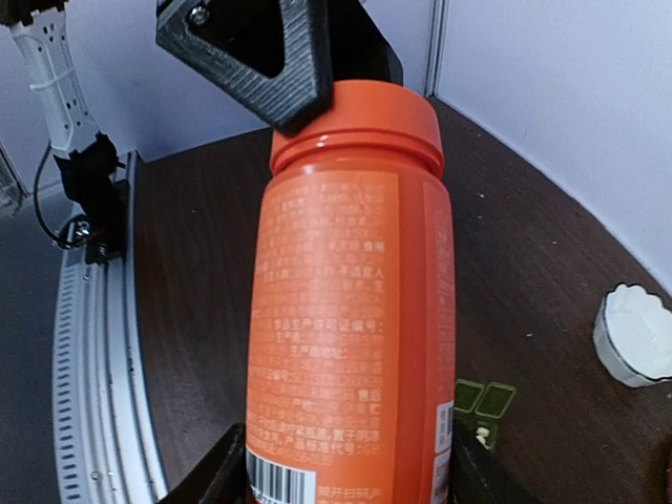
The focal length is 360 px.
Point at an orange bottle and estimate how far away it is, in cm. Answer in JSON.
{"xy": [351, 375], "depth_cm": 6.5}
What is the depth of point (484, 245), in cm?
46.2
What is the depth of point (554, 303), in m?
0.392
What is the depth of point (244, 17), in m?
0.101
